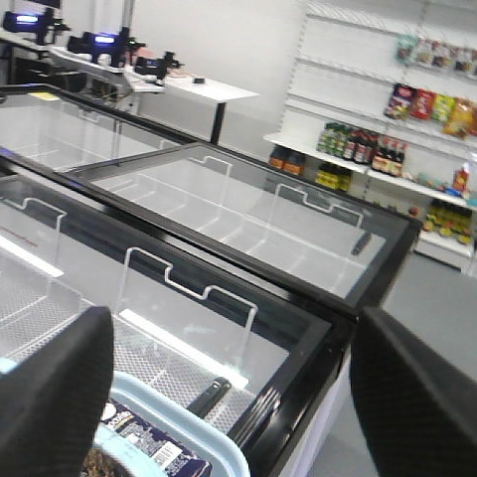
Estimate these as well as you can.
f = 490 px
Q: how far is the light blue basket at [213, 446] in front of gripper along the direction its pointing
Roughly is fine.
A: 9 in
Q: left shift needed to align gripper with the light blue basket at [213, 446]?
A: Yes
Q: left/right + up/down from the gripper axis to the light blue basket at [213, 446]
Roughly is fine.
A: 1 in left, then 11 in down
